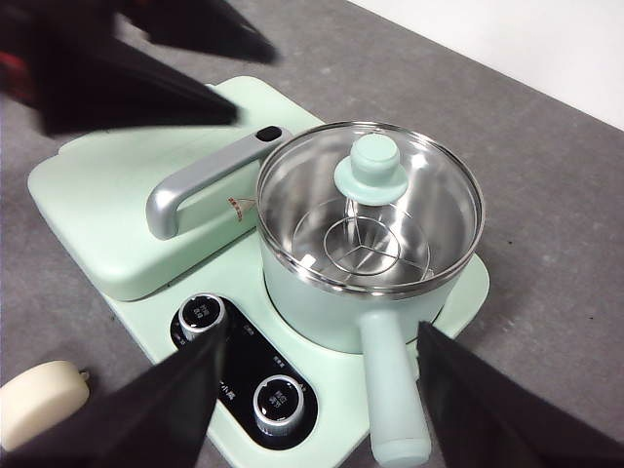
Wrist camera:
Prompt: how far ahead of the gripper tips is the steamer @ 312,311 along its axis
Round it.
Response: 15 centimetres

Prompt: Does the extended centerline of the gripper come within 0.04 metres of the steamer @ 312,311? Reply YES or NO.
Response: NO

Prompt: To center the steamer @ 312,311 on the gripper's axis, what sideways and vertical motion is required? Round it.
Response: 1 centimetre left, 8 centimetres down

